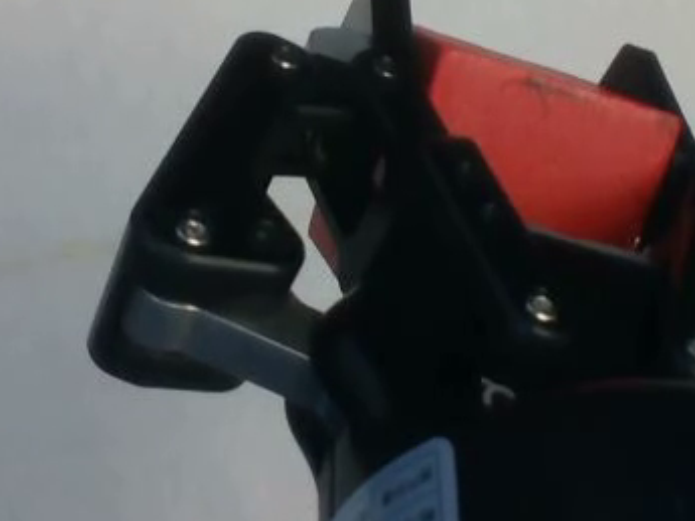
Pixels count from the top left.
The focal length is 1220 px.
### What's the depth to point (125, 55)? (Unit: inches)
19.3 inches

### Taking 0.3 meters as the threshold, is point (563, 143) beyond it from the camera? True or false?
False

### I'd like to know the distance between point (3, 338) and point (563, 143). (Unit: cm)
36.6 centimeters

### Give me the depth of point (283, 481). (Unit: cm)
56.0 centimeters

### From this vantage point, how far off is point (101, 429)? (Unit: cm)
53.3 centimeters

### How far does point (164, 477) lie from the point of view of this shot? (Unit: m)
0.546 meters

